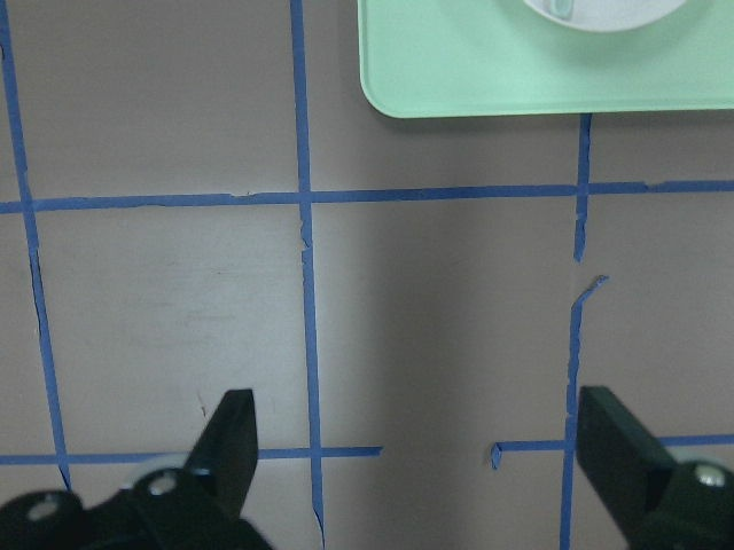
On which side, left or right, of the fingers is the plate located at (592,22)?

right

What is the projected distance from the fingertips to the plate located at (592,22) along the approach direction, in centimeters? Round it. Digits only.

33

